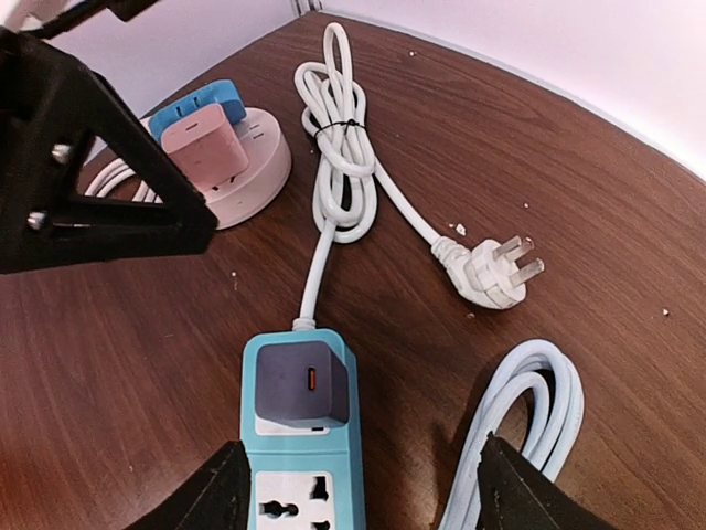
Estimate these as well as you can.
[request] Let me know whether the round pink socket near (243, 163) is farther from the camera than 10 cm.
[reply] yep
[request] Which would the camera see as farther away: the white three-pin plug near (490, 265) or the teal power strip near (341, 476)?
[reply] the white three-pin plug
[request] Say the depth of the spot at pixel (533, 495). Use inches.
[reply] roughly 2.4 in
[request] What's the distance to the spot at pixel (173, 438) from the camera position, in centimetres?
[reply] roughly 17.8 cm
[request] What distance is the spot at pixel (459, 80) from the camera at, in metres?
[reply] roughly 0.296 m
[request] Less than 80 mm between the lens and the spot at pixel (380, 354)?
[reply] nope
